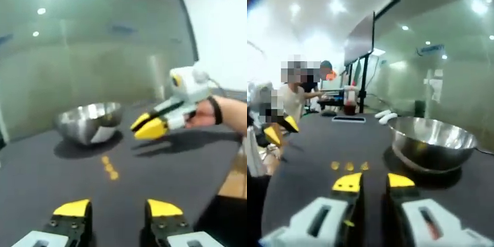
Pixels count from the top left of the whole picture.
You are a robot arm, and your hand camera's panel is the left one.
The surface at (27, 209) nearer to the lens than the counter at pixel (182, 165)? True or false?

true

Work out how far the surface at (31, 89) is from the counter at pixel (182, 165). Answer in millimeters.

724mm

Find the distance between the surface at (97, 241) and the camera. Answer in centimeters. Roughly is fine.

12cm

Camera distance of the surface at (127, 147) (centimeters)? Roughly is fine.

34cm

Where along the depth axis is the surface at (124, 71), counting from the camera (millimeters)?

903mm

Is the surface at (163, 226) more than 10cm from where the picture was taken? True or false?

false

